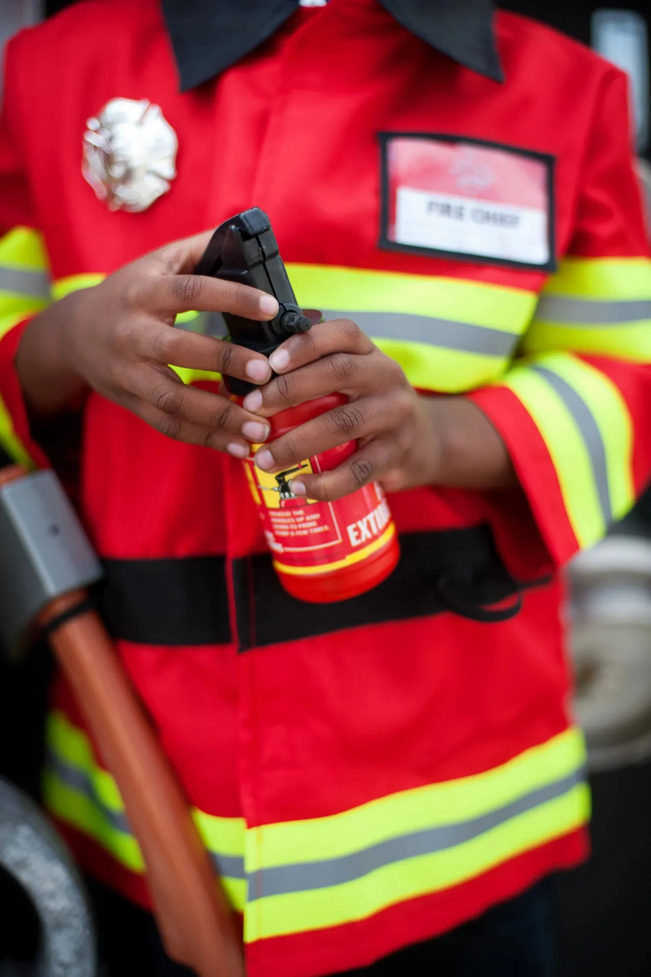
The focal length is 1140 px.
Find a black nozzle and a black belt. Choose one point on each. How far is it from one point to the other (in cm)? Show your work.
Black nozzle: at (258, 272), depth ≈ 57.5 cm
Black belt: at (290, 618), depth ≈ 69.3 cm
Gap across the image ≈ 18.8 cm
Depth gap = 69.3 − 57.5 = 11.8 cm
Straight-line distance = √(gap across the image² + depth gap²) = √(18.8² + 11.8²) = 22.2 cm
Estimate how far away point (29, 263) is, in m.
0.77
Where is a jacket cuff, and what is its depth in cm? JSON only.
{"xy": [529, 476], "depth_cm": 71.0}
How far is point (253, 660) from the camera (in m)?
0.69
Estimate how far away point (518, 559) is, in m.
0.75
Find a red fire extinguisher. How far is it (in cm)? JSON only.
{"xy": [284, 515], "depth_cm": 61.5}
